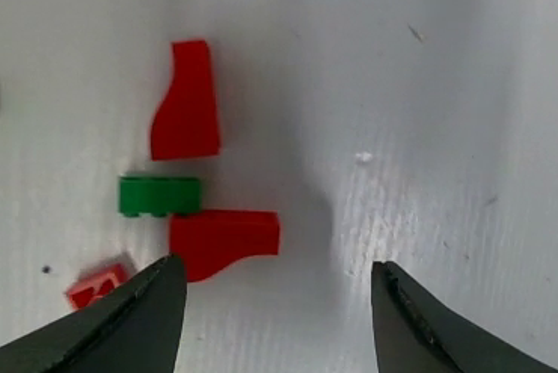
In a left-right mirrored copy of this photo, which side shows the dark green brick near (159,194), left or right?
right
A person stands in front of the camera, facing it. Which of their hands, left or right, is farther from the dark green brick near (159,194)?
left
